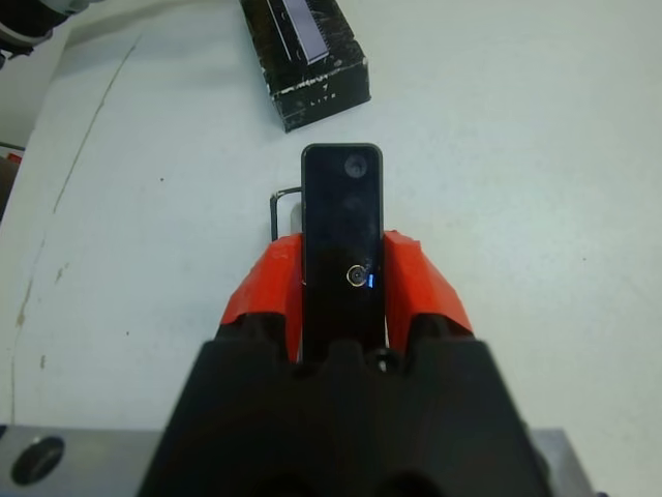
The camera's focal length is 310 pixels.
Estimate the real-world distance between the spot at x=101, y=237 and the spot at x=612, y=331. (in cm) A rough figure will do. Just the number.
26
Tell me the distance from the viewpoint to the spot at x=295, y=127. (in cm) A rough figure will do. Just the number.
18
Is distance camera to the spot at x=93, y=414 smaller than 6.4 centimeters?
No
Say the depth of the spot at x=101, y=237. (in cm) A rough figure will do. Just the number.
18
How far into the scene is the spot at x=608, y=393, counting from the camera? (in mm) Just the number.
118
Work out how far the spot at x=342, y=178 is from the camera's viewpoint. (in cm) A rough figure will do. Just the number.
11
